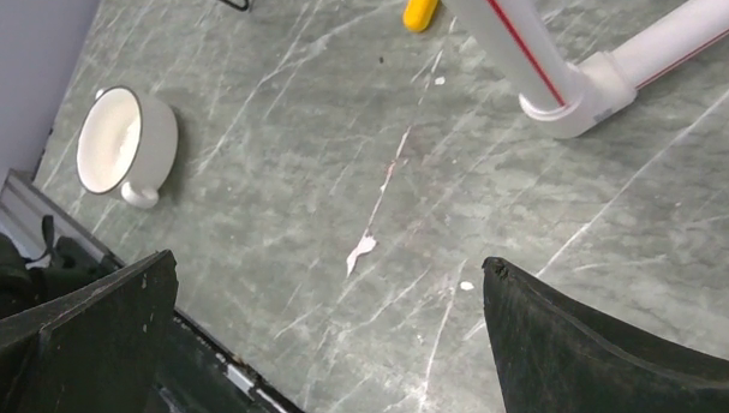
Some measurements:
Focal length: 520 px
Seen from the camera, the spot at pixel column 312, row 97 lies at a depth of 0.426m.
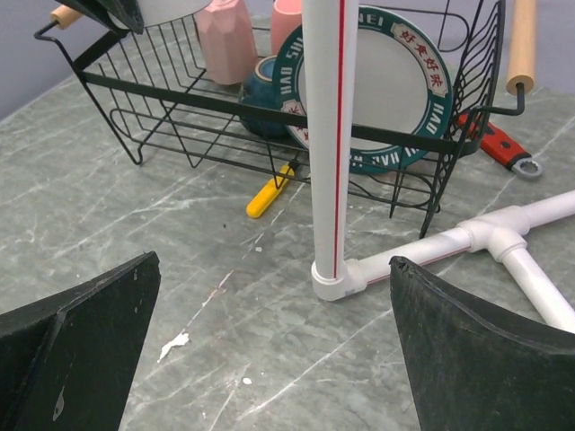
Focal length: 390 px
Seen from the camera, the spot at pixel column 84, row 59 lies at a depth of 0.428m.
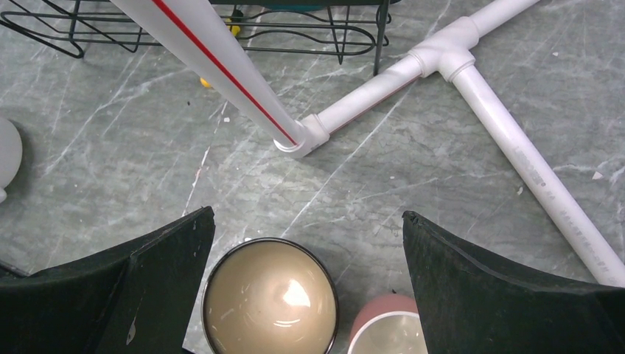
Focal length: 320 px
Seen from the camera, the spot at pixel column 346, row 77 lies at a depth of 0.366m.
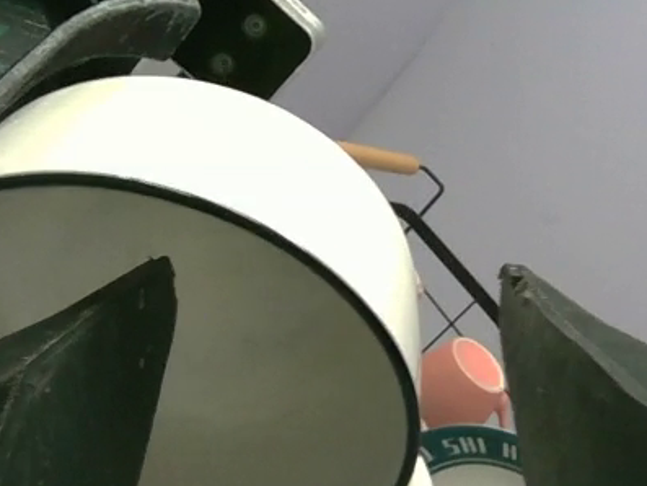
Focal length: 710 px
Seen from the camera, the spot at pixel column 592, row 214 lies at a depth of 0.723m.
